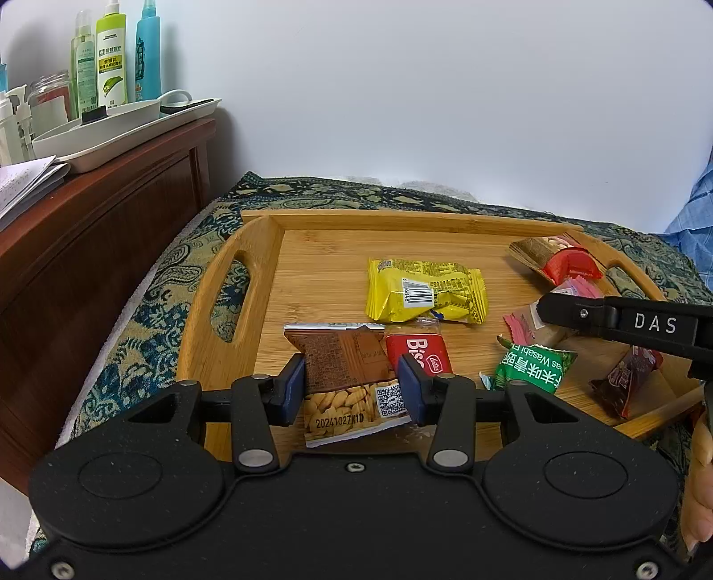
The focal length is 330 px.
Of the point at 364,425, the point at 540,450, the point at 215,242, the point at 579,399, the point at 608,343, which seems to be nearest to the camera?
the point at 540,450

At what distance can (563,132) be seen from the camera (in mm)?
429

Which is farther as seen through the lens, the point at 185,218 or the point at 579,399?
the point at 185,218

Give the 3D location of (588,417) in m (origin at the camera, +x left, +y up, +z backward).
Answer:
(-0.059, -0.034, -0.064)

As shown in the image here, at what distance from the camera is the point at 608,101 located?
38.0cm

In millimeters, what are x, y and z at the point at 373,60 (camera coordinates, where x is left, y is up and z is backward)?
(-25, 316, -399)

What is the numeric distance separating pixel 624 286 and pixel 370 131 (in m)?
0.401

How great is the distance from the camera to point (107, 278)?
23.9cm

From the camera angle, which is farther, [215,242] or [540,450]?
[215,242]

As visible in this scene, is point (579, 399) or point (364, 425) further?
point (579, 399)

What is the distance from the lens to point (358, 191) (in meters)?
0.422

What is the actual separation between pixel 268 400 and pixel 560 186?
0.580 metres

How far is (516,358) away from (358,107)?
0.421 metres

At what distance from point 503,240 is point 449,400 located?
0.876 feet

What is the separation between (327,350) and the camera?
148 mm

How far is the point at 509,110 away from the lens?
0.424m

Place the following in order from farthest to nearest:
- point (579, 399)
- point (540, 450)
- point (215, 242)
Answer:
point (215, 242)
point (579, 399)
point (540, 450)

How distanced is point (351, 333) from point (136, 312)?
7.58 inches

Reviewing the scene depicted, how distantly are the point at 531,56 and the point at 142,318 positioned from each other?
23.20 inches

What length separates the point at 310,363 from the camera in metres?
0.141

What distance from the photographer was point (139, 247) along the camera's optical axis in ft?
0.941

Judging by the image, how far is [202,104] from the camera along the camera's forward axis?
36.5 centimetres

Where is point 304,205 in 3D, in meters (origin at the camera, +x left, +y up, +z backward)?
(0.058, 0.086, -0.368)
